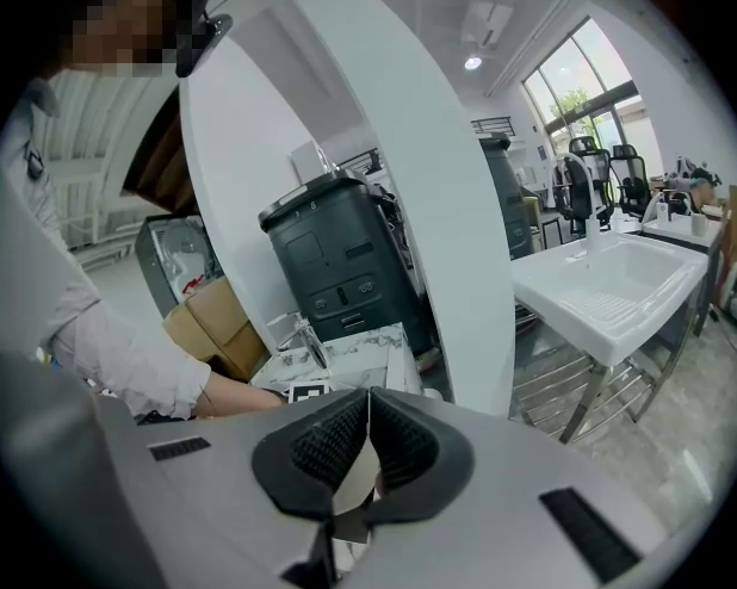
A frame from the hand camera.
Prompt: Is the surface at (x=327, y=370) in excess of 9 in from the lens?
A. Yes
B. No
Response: A.

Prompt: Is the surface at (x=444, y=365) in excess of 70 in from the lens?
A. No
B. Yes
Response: A.

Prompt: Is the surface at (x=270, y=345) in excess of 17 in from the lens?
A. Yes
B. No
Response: A.

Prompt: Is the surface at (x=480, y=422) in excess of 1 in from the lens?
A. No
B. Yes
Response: B.

